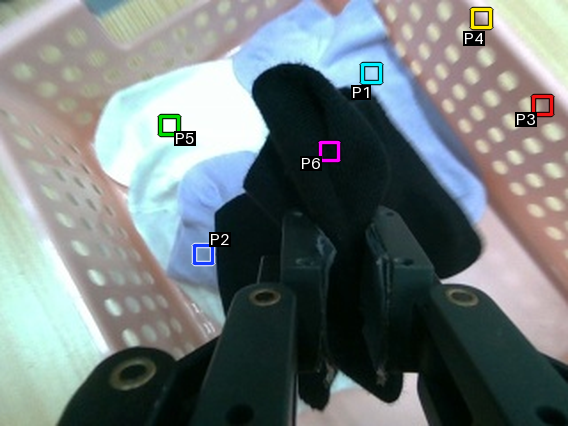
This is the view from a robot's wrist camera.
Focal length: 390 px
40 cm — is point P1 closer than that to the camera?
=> yes
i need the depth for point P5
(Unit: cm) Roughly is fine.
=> ~24 cm
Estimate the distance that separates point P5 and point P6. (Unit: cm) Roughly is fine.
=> ~17 cm
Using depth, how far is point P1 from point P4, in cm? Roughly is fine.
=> ~8 cm
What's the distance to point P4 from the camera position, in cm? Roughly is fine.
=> ~16 cm
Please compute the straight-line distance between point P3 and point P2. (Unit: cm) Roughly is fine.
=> ~18 cm
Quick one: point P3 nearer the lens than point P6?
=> no
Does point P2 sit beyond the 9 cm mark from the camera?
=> yes
